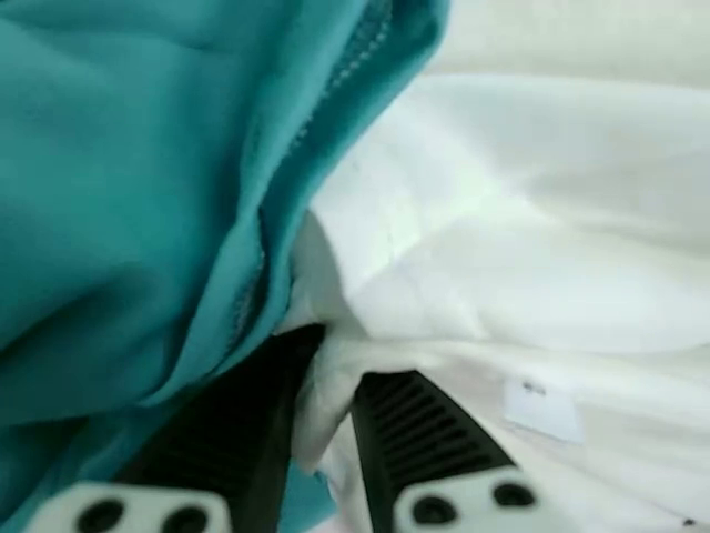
How far does the camera sit from the teal shirt at (145, 179)?
1) 31.7 cm 2) 8.1 cm 3) 20.1 cm 4) 12.8 cm
=> 2
What's the depth of point (196, 508) in this frame?
1) 10.8 cm 2) 4.8 cm 3) 7.2 cm 4) 16.2 cm
=> 3
At what distance from the camera does point (83, 237) appear?
1) 7.4 cm 2) 13.9 cm
=> 1
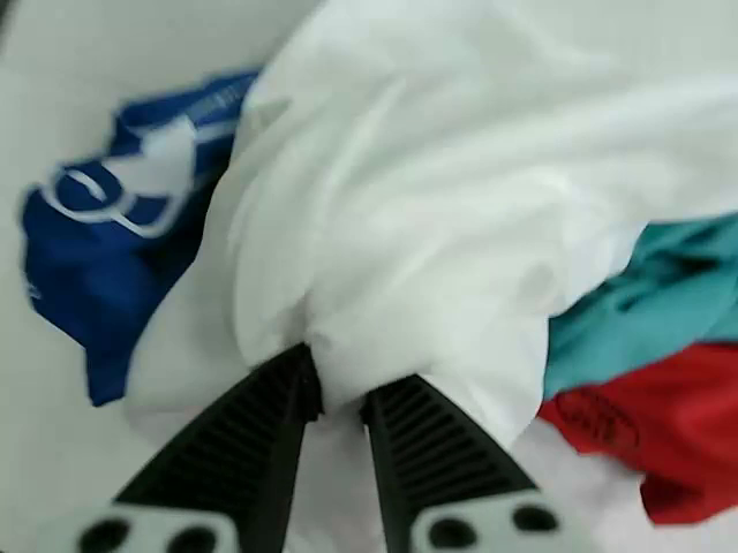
How far does the camera sit from point (7, 219)?
1) 29.5 cm 2) 6.7 cm 3) 14.0 cm
=> 1
What's the depth of point (269, 440) in this frame?
1) 14.0 cm 2) 20.4 cm 3) 6.7 cm 4) 9.7 cm
=> 4
At what distance from the camera does the blue shirt at (104, 242) appear?
1) 21.9 cm 2) 47.9 cm 3) 105.2 cm
=> 1
